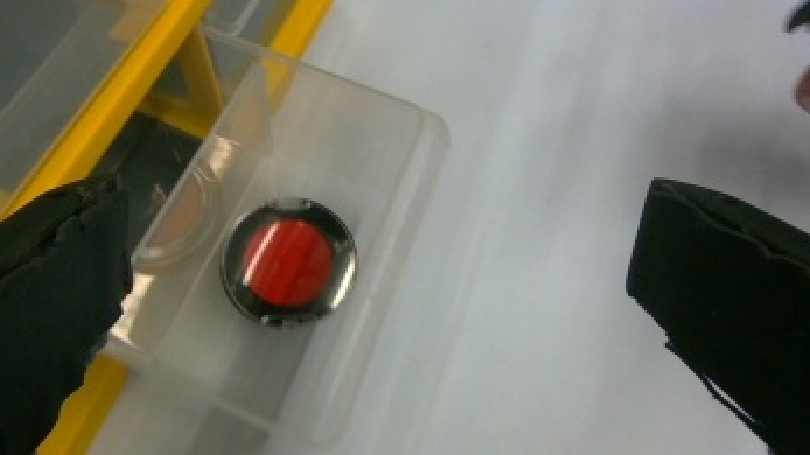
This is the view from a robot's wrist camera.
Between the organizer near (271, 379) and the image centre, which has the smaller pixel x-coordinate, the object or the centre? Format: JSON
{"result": "the object"}
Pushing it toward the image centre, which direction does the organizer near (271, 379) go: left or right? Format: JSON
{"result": "right"}
